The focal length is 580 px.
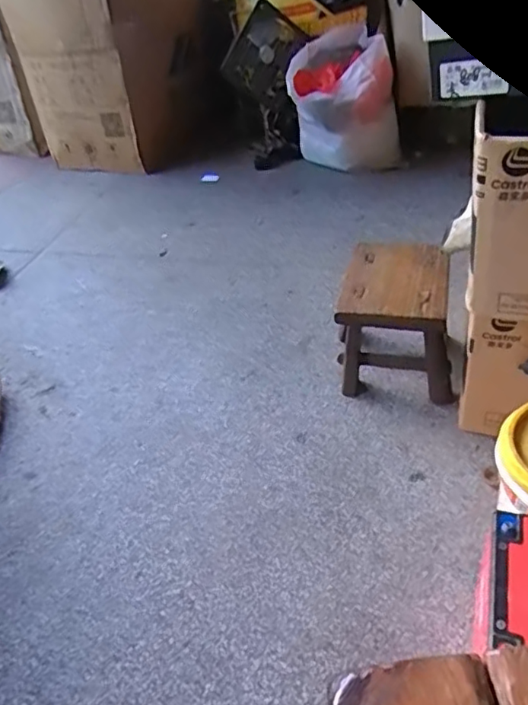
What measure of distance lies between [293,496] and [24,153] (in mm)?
1997

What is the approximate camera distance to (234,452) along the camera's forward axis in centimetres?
94.7

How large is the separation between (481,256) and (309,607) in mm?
485

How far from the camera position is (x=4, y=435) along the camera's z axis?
1011 millimetres

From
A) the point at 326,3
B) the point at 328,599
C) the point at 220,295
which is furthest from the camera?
the point at 326,3

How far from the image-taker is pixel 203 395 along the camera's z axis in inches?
41.62

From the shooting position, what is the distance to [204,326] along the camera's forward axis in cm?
122.3

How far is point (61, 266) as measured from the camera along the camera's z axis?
1.47m

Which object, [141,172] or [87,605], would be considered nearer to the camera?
[87,605]

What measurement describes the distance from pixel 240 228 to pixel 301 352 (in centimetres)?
52.8

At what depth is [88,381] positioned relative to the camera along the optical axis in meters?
1.12

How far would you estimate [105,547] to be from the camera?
32.48 inches

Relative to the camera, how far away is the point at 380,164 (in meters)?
1.72

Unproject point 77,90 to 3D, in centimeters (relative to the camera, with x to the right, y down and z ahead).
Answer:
(-60.2, -84.1, 188.2)

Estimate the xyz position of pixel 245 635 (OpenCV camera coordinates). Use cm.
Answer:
(-2.3, 34.9, 70.9)

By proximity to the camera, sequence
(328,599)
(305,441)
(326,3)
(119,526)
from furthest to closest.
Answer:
(326,3) → (305,441) → (119,526) → (328,599)

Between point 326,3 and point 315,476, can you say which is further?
point 326,3

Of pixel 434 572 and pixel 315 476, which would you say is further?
pixel 315 476

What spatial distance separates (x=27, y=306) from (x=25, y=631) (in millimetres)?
810

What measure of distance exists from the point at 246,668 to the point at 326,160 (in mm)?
1464

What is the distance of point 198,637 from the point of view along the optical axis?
0.71 m

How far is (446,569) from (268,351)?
533mm

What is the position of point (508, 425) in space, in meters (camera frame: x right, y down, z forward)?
(0.303, 0.091, 0.721)
